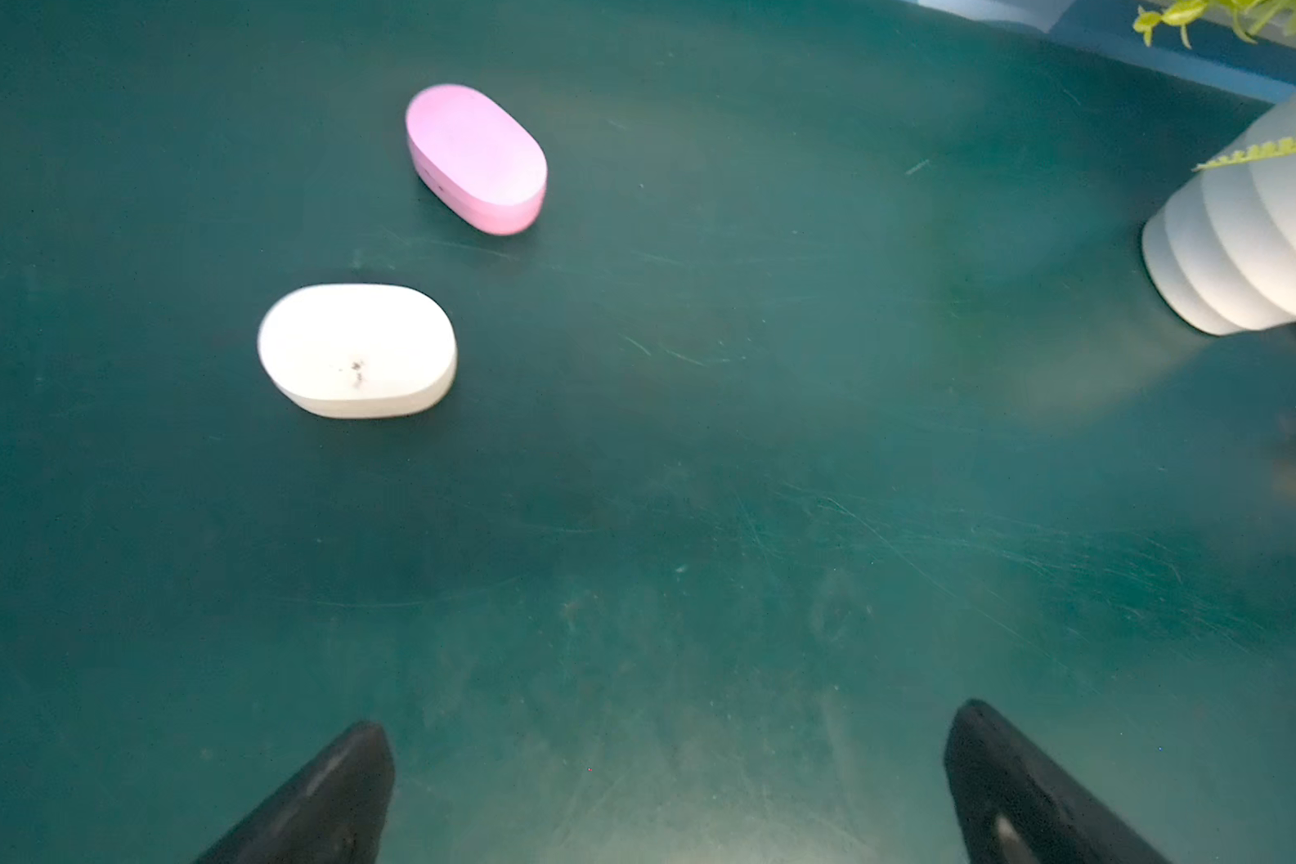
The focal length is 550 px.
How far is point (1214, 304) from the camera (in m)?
0.343
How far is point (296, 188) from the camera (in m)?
0.224
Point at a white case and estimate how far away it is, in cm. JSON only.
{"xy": [356, 350], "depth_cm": 18.7}
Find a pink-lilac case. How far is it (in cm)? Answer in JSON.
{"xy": [477, 159], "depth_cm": 22.1}
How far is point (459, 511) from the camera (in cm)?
20.7
